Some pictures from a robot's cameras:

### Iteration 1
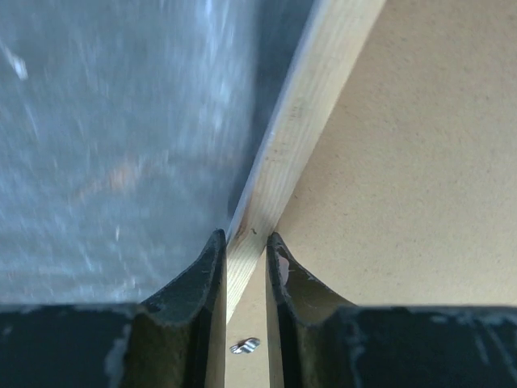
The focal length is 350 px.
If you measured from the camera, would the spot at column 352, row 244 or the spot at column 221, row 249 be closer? spot at column 221, row 249
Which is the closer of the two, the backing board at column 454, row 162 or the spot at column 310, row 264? backing board at column 454, row 162

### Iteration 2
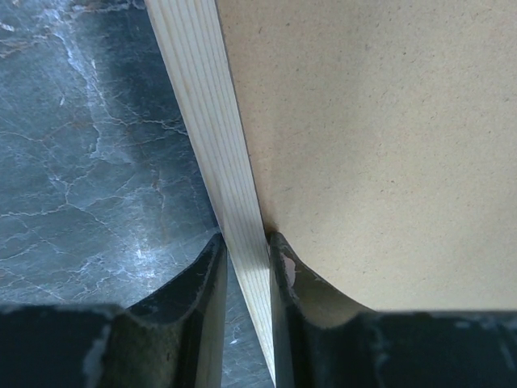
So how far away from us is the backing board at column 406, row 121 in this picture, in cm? 12.9
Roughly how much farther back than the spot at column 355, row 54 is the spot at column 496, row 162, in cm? 4.7
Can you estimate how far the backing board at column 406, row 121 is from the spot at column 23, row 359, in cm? 13.1
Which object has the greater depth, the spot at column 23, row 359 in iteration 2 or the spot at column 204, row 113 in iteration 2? spot at column 204, row 113 in iteration 2
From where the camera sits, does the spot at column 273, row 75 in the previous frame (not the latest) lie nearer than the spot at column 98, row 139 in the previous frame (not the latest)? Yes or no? yes
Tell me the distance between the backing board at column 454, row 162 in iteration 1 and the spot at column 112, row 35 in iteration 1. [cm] 13.5
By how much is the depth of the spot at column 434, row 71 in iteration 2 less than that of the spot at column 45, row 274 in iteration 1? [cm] 8.5
